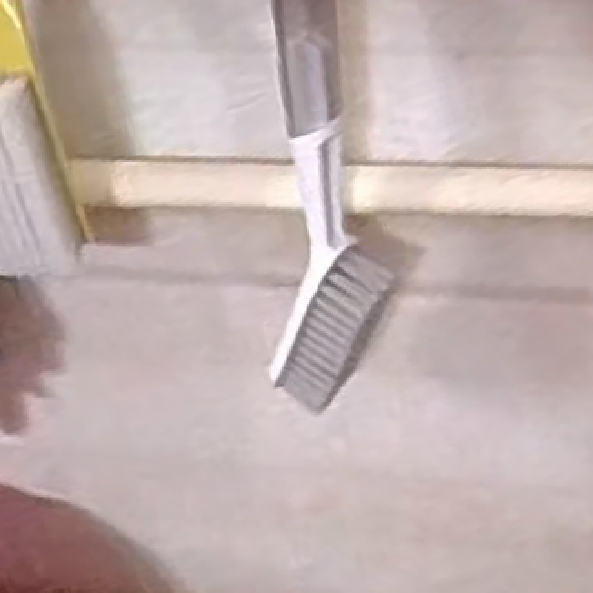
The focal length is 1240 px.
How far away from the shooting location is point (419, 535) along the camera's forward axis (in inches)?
26.82

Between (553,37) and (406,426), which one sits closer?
(553,37)

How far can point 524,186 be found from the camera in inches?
19.11

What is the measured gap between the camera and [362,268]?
476mm

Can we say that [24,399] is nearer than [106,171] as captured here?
No

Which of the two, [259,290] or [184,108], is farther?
[259,290]

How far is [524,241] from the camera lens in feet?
1.77

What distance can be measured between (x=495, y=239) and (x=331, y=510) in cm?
21.6

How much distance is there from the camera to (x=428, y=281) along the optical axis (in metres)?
0.56

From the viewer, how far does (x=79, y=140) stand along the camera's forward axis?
541mm

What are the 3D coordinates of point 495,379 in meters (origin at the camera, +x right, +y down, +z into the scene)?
(0.094, 0.039, 0.591)

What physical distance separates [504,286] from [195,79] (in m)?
0.17

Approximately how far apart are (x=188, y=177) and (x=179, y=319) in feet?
0.38

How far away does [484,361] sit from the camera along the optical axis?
23.00 inches

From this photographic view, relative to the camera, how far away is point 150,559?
2.427ft

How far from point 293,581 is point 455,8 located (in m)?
0.38

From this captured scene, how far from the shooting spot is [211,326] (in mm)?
606

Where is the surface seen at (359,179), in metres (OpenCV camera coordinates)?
(0.025, -0.048, 0.499)

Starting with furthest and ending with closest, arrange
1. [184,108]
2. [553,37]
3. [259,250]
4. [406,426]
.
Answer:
1. [406,426]
2. [259,250]
3. [184,108]
4. [553,37]

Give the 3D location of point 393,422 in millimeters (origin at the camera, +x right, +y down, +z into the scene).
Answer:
(49, 63, 633)

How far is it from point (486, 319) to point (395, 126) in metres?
0.11

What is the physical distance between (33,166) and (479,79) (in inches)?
7.01

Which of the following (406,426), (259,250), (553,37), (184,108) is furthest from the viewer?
(406,426)
